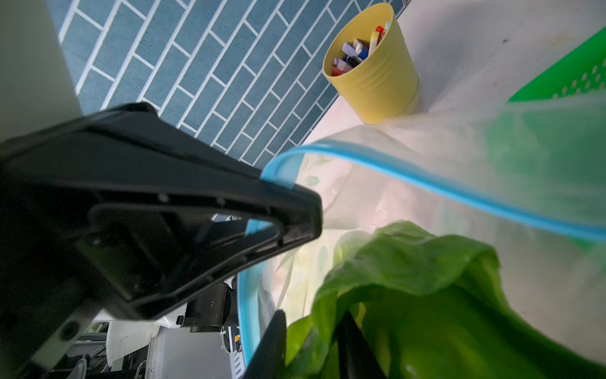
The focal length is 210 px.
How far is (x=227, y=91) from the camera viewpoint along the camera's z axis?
0.502m

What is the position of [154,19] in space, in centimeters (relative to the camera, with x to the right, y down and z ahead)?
(-27.7, -30.3, 39.1)

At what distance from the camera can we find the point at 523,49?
30.4 centimetres

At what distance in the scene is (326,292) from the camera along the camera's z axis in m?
0.071

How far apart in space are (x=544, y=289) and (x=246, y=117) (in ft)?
1.929

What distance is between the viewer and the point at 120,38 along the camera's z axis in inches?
15.16

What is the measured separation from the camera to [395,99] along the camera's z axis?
32.6 centimetres

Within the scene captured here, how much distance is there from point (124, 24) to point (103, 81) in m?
0.107

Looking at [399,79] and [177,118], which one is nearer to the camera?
[399,79]

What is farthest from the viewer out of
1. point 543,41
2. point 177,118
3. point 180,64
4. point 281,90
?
point 281,90

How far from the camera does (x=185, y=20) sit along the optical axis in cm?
40.8

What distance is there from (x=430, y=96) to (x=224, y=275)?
16.85 inches

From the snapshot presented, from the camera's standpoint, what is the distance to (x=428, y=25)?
43.7cm

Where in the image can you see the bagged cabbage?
(426,279)

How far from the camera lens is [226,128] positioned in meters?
0.547

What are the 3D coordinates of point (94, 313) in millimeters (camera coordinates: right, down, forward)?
(-75, 39, 76)

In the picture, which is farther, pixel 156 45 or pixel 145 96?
pixel 145 96

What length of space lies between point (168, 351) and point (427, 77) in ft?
3.109
